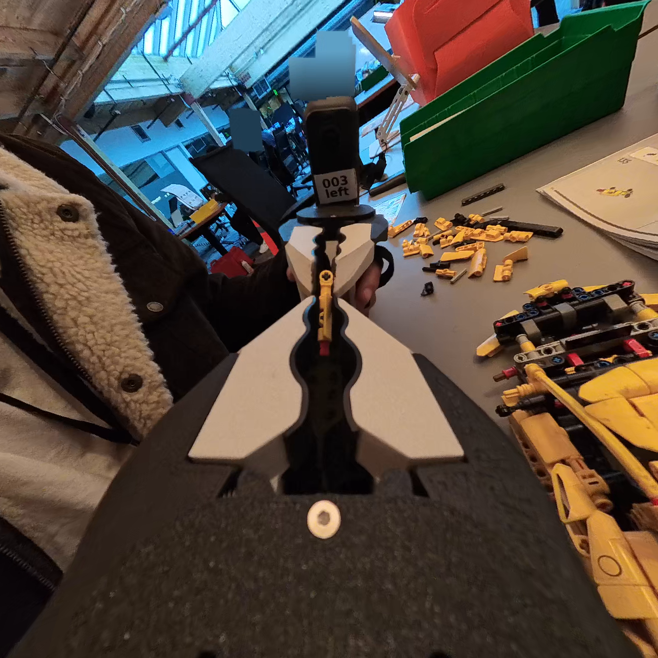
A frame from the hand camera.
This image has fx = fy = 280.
The real-world distance between the grey table at <446, 320> and the green plastic bin at <516, 118> is approximately 33.7 cm.
Between the point at <244, 426> and the green plastic bin at <516, 118>, the lens is nearest to the point at <244, 426>.
In this image, the depth of the grey table at <446, 320> is roughly 28.2 cm.
Of the pair the white instruction booklet at <606, 207> and the point at <608, 543>, the one farther out is the white instruction booklet at <606, 207>.
From the viewpoint of this photo, the point at <444, 158> is 43.3 cm away.
In this image, the depth of the point at <124, 20> is roughly 357.9 cm.
From the lens, the point at <429, 291> is about 32.0 cm away.
The point at <581, 127> appears at a camera distance of 39.1 cm.
